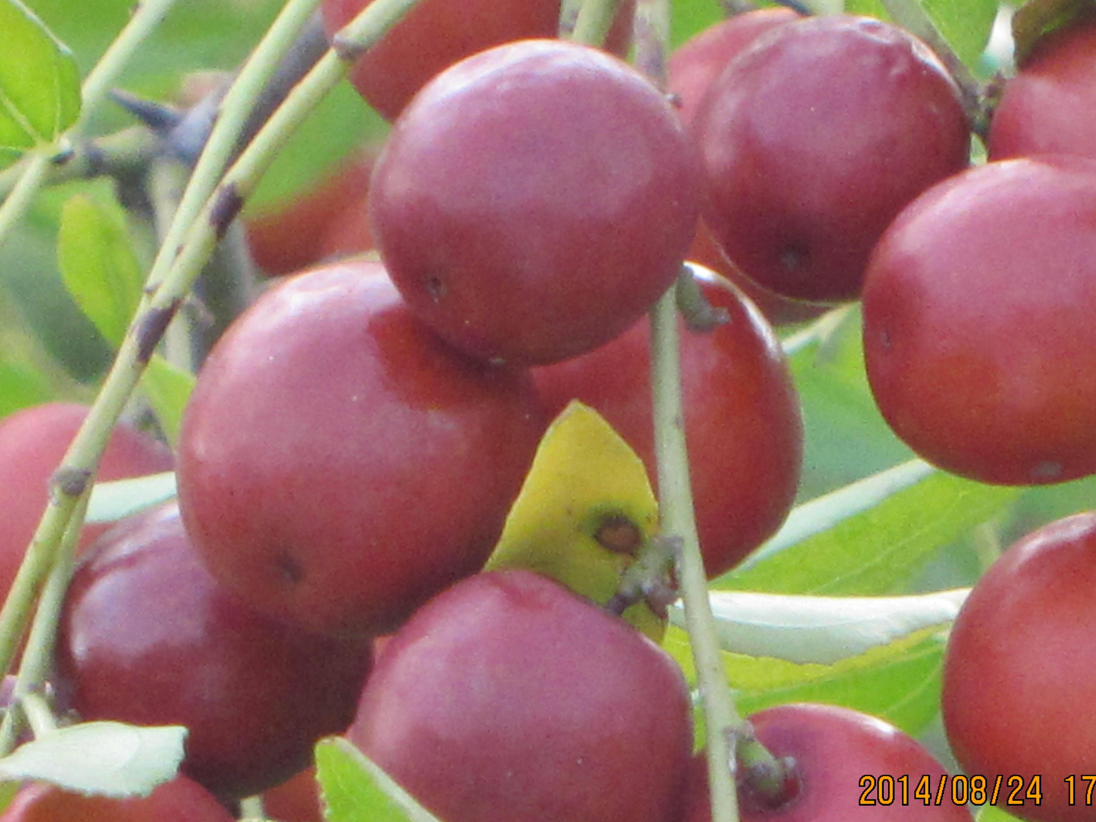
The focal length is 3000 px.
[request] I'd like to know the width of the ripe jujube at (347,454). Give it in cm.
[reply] 2.0cm
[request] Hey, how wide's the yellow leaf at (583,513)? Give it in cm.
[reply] 1.2cm
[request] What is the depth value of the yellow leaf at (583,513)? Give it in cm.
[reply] 17.6cm
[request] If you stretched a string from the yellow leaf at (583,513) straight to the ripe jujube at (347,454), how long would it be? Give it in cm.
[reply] 1.4cm
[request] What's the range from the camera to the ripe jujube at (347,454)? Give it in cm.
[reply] 17.3cm
